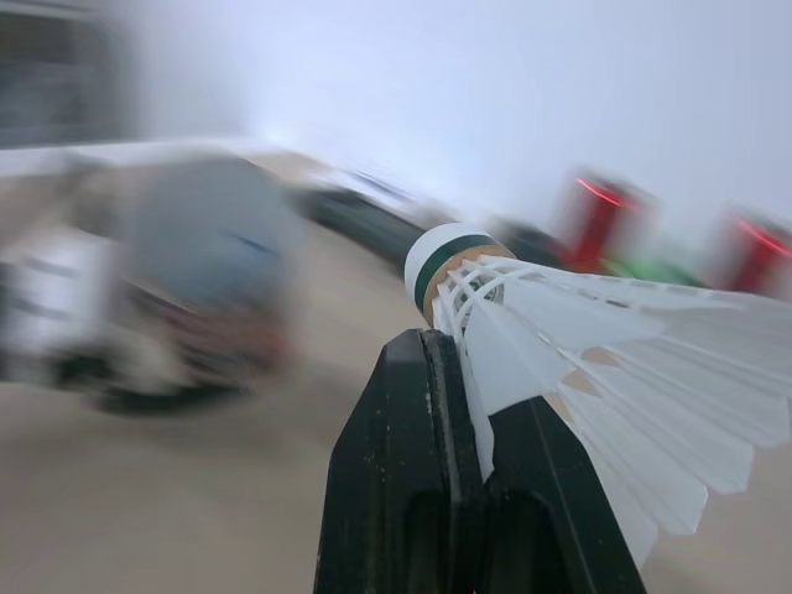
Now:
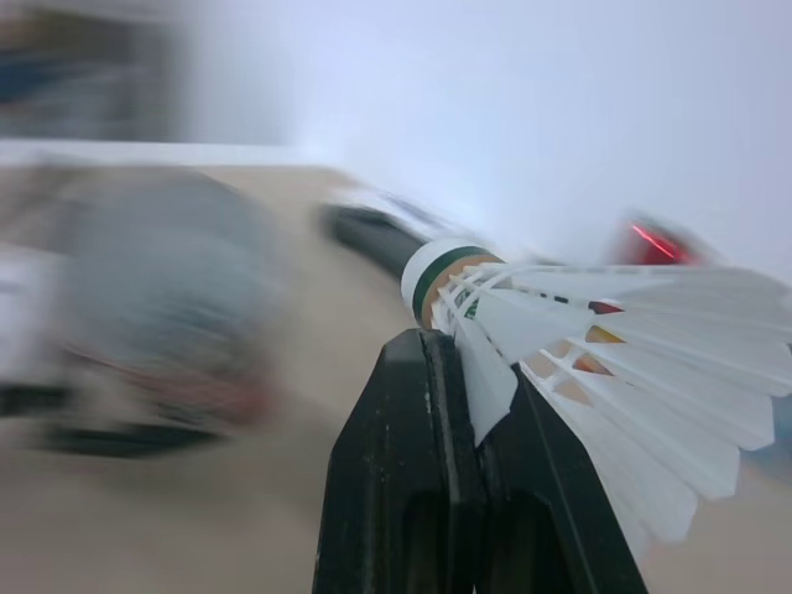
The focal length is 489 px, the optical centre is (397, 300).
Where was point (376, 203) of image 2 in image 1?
[348, 183]
